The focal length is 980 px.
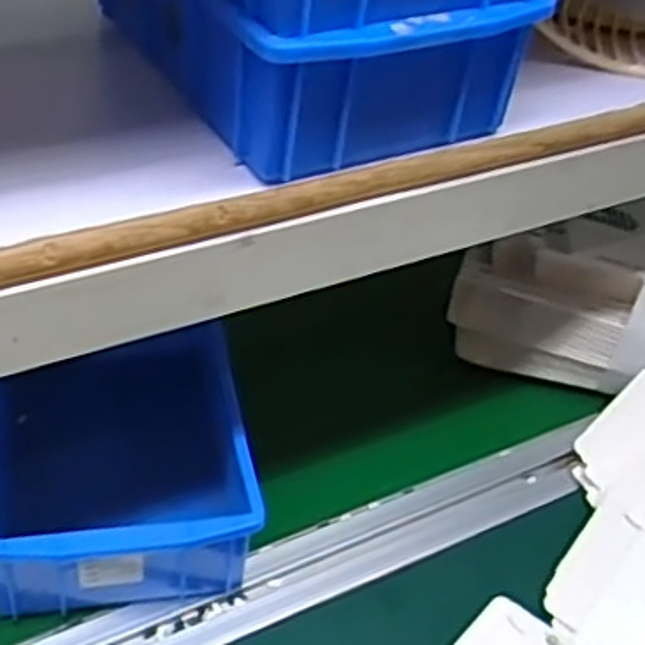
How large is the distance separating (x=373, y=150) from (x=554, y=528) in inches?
10.28

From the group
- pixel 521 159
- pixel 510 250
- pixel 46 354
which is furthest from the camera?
pixel 510 250

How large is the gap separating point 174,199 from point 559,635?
299mm

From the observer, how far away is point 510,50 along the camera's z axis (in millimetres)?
397

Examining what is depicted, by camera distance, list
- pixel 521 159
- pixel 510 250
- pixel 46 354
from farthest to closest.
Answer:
1. pixel 510 250
2. pixel 521 159
3. pixel 46 354

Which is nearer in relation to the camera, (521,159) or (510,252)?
(521,159)

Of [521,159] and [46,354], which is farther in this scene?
[521,159]

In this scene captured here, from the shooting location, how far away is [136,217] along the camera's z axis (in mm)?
350

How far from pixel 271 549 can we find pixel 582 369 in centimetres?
23.7

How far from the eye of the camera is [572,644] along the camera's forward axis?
49.8cm

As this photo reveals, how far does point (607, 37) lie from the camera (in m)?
0.511

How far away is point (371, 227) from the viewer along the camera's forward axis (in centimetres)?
41.5

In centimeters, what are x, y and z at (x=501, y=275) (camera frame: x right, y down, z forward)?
(11.4, -3.2, 63.5)

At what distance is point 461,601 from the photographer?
1.676 ft

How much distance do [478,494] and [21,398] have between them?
0.274m

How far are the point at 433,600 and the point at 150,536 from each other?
0.508 feet

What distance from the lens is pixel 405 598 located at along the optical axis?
50.8 centimetres

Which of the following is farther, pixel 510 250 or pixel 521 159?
pixel 510 250

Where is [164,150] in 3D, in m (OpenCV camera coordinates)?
(-0.064, -0.070, 0.391)

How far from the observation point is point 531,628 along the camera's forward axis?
499 millimetres

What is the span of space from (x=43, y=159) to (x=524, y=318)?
0.344m

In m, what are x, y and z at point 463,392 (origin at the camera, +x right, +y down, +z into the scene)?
(0.099, 0.049, 0.708)

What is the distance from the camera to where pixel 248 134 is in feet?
1.221
